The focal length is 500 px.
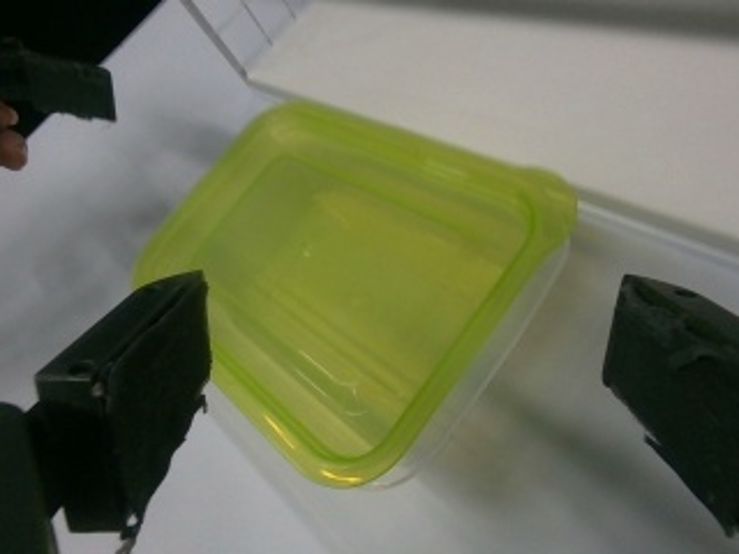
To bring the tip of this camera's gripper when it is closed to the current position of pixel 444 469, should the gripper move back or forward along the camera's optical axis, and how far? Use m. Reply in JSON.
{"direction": "forward", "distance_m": 0.058}

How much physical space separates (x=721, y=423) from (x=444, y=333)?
0.416ft

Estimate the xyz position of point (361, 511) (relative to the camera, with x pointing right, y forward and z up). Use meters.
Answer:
(-0.003, 0.174, -0.082)

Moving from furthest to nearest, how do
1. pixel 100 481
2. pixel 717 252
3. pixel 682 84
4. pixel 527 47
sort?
pixel 527 47 → pixel 682 84 → pixel 717 252 → pixel 100 481

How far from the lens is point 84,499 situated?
6.4cm

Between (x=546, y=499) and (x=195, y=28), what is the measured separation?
1.420 feet

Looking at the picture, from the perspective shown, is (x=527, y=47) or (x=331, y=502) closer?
(x=331, y=502)

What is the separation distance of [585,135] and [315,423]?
0.15 meters

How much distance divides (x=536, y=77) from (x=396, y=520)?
186 millimetres

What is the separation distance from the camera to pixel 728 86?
0.586 ft

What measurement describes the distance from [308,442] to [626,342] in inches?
3.60

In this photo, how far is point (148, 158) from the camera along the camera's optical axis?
1.142 feet

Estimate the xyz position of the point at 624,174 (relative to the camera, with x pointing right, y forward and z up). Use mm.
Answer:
(91, 180, 37)

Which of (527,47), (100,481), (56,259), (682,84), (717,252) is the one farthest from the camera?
(56,259)

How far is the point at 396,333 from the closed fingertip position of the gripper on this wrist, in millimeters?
91

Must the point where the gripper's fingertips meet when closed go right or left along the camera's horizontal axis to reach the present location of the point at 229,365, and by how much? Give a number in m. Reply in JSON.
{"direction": "left", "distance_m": 0.055}

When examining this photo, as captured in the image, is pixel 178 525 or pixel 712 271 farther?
pixel 178 525

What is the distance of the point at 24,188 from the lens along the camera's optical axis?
1.338ft

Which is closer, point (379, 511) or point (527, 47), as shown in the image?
point (379, 511)

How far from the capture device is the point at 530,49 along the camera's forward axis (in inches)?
8.93

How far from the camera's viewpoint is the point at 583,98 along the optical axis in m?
0.20

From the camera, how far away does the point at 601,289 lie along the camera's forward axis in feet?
0.58

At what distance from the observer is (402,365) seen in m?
0.20

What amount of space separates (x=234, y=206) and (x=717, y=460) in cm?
20.2

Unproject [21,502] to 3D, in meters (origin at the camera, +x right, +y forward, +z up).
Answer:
(-0.034, 0.048, -0.022)

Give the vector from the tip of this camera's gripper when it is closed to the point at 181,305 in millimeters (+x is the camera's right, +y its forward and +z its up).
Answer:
(-37, -30, 4)

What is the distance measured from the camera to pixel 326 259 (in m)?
0.23
